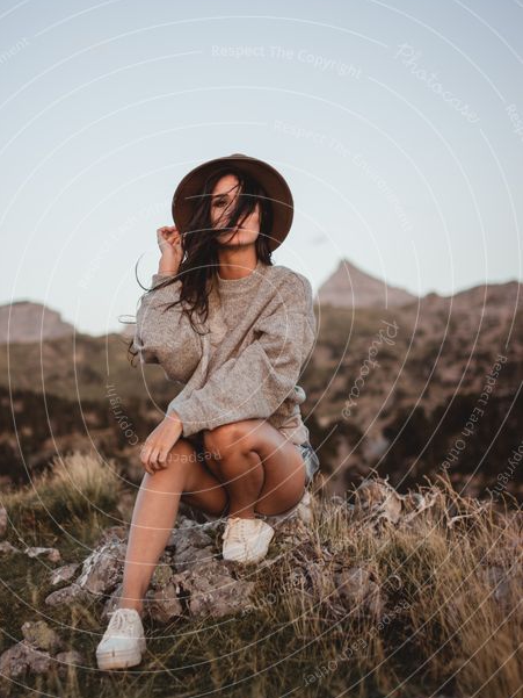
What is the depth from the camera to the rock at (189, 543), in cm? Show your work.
Edge pixels: (187, 521), (187, 569)
True span parallel to the image plane ≈ 30.4 cm
Span in pixels = 569 - 521 = 48 px
Focal length ≈ 620 px
Depth = focal length · true span / span in pixels = 620 · 30.4 / 48 = 392.7 cm
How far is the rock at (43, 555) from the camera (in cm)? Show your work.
Edge pixels: (24, 551), (60, 557)
True span parallel to the image plane ≈ 25.8 cm
Span in pixels = √((60 - 24)² + (557 - 551)²) = 36 px
Depth = focal length · true span / span in pixels = 620 · 25.8 / 36 = 444.3 cm
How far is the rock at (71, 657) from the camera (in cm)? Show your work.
Edge pixels: (55, 657), (83, 657)
True span parallel to the image plane ≈ 13.9 cm
Span in pixels = 83 - 55 = 28 px
Depth = focal length · true span / span in pixels = 620 · 13.9 / 28 = 307.8 cm
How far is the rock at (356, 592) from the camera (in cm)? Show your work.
Edge pixels: (362, 567), (362, 612)
True span parallel to the image plane ≈ 22.3 cm
Span in pixels = 612 - 567 = 45 px
Depth = focal length · true span / span in pixels = 620 · 22.3 / 45 = 307.2 cm
